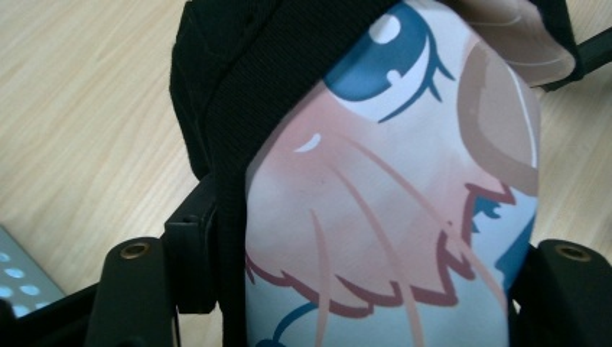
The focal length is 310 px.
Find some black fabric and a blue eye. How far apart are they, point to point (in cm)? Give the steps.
Black fabric: pixel (257, 48), depth ≈ 5.5 cm
Blue eye: pixel (394, 49), depth ≈ 5.1 cm
Difference across the image ≈ 2.3 cm
Depth difference = 5.5 − 5.1 = 0.4 cm
Straight-line distance = √(difference across the image² + depth difference²) = √(2.3² + 0.4²) = 2.3 cm
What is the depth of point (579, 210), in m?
0.179
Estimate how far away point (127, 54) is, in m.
0.243
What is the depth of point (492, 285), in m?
0.049
